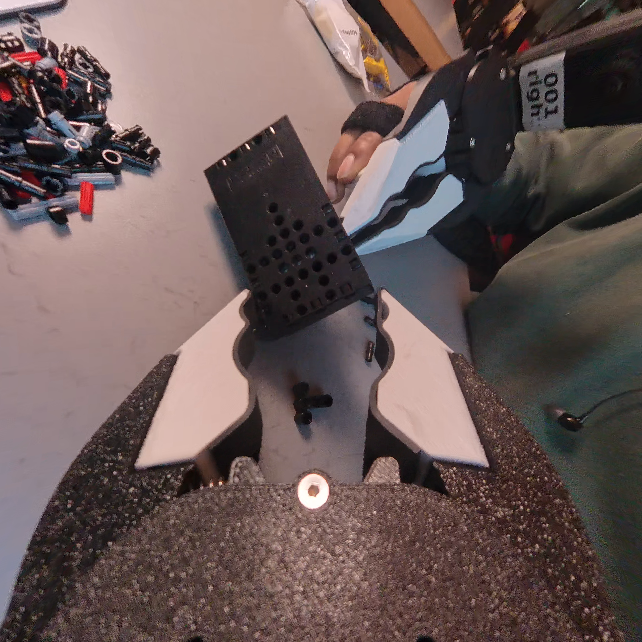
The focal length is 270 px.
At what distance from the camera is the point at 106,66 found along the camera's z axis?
155 mm

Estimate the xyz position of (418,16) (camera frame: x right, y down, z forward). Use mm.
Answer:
(155, -484, 428)

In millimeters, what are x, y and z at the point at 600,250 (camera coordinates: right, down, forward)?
(255, -64, 245)

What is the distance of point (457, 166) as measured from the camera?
187mm

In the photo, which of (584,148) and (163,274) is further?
(584,148)

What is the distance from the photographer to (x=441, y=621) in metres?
0.038

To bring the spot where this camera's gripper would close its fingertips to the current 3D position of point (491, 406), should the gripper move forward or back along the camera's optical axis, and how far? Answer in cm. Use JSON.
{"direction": "back", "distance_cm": 7.8}

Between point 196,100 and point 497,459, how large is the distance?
10.07 inches

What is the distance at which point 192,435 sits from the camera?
6.6 cm

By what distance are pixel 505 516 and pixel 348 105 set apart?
0.394 meters

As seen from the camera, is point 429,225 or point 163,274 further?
point 429,225

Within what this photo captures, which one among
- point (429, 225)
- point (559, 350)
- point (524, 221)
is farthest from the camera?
point (524, 221)

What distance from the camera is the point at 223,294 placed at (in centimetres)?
15.4

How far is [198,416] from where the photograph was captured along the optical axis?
0.071 metres

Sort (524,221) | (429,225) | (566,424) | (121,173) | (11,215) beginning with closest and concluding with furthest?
(11,215)
(121,173)
(429,225)
(566,424)
(524,221)

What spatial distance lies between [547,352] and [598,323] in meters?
0.042

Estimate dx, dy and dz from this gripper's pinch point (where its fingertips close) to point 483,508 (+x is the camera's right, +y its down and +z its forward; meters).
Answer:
(0.032, 0.052, -0.099)

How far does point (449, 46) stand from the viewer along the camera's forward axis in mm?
494

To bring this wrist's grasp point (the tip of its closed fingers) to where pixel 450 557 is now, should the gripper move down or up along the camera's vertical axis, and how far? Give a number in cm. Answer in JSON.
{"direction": "down", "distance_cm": 5.3}

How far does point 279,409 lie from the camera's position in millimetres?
151

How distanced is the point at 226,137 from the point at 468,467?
0.232 meters

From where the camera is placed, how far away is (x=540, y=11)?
3.963 meters

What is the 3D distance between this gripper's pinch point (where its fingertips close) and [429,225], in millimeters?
92

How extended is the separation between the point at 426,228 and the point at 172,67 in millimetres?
204

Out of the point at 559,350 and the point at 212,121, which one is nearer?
the point at 212,121

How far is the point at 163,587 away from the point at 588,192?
1.512 ft

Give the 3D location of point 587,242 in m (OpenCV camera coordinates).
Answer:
(0.258, -0.076, 0.261)
